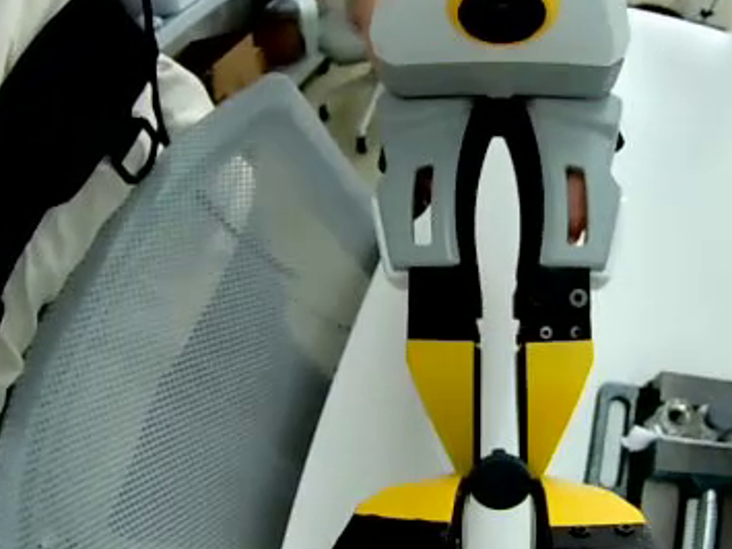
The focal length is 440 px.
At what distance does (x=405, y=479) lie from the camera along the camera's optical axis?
24.9 centimetres

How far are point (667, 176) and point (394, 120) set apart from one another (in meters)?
0.33

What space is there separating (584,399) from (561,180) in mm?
181

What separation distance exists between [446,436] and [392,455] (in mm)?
151

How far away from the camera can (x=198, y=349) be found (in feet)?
0.90

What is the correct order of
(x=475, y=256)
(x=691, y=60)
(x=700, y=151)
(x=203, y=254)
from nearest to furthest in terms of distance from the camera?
(x=475, y=256), (x=203, y=254), (x=700, y=151), (x=691, y=60)

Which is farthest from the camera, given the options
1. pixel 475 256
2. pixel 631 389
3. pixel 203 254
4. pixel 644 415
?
pixel 203 254

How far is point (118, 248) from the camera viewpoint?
9.08 inches

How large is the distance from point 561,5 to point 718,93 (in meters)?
0.52

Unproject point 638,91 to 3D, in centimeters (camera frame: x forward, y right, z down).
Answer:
(41.0, 30.8, -22.2)

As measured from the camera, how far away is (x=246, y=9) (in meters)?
1.82

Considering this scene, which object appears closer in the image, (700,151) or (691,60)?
(700,151)

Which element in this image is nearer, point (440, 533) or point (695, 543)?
point (440, 533)

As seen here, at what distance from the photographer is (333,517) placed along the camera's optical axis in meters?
0.25

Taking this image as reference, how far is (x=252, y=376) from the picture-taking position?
30.4 cm

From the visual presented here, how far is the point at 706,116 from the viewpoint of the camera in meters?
0.37

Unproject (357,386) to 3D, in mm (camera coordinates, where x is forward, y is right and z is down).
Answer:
(291, -8, 76)

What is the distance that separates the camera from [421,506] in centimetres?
8.7

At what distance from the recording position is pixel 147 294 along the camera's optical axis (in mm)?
247

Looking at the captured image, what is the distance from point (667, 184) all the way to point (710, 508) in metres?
0.29

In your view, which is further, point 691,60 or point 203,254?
point 691,60

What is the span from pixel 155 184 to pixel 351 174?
0.505 feet

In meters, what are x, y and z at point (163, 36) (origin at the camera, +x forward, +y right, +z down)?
(1.074, -0.659, -0.678)
